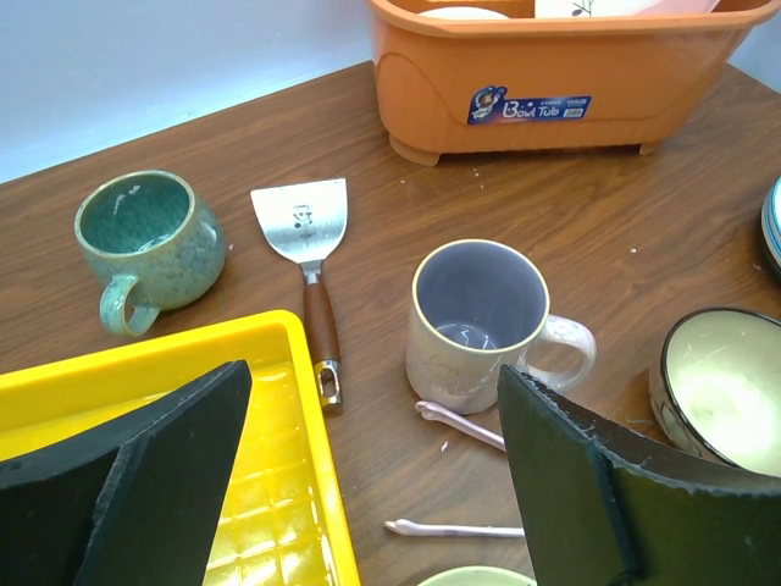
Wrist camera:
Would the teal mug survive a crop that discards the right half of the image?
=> Yes.
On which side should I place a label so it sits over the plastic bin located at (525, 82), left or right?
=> Right.
